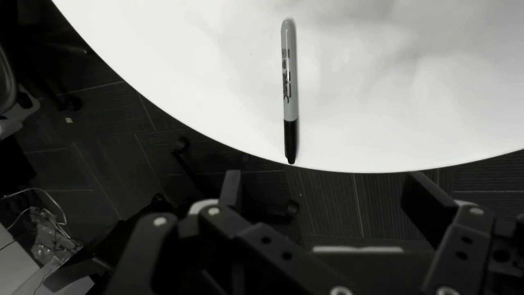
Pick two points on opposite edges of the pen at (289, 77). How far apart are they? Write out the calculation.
Actual span: about 13.7 cm
Edges: (287, 18), (292, 164)
Apparent span = sqrt((292 - 287)^2 + (164 - 18)^2) = 146 px
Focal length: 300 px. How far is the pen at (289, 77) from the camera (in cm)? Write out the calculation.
Distance = focal length * actual span / apparent span = 300 * 13.7 / 146 = 28.2 cm
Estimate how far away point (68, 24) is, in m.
1.177
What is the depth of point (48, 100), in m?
1.501
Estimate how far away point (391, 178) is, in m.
1.135
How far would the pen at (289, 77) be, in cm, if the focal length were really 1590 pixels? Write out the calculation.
Distance = focal length * actual span / apparent span = 1590 * 13.7 / 146 = 149.2 cm
